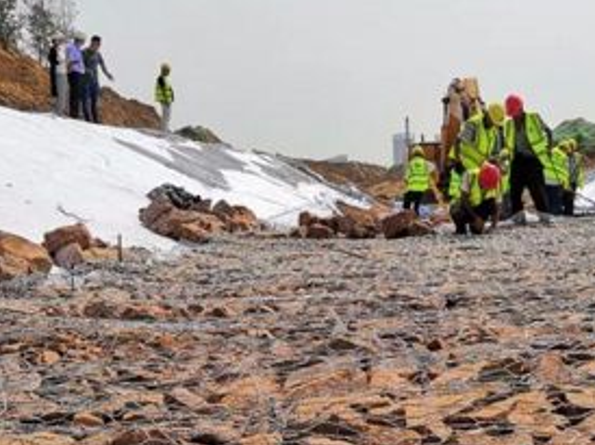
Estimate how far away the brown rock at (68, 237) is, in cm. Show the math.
Opposite edges: (42, 244), (91, 233)
Physical span ~ 37.9 cm
Span in pixels = sqrt((91 - 42)**2 + (244 - 233)**2) = 50 px
Focal length ~ 970 px
Distance from the camera = focal length * physical span / span in pixels = 970 * 37.9 / 50 = 735.3 cm
